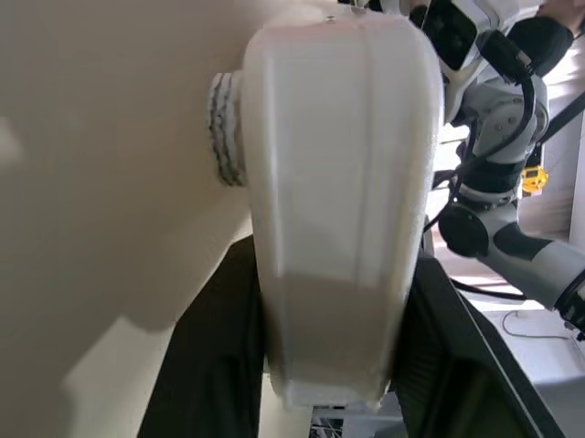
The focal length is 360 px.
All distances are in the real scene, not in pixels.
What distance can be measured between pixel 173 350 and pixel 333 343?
0.029 meters

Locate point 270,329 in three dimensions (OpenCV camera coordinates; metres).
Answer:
(-0.004, 0.021, 0.069)

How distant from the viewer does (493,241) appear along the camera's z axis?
0.384 metres

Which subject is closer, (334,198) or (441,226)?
(334,198)

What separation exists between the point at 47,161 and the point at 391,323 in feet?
0.230

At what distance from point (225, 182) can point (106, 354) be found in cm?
5.0

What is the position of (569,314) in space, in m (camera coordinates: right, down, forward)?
(0.260, 0.089, 0.334)

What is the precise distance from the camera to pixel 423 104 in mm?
56

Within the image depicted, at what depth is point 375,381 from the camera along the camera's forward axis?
2.95 inches

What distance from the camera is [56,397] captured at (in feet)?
0.240

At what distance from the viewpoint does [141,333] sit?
8.7cm

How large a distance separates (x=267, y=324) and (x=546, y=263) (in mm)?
376

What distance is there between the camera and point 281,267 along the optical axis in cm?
6.2

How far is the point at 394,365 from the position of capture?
73mm

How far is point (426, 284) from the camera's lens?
67 mm

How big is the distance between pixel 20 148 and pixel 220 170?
0.111 feet

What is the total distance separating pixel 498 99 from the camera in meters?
0.296

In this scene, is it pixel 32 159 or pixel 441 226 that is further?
pixel 441 226

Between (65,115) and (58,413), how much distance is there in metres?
0.061

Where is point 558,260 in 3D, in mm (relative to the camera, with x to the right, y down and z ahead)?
(256, 39, 343)

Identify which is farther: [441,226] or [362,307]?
[441,226]
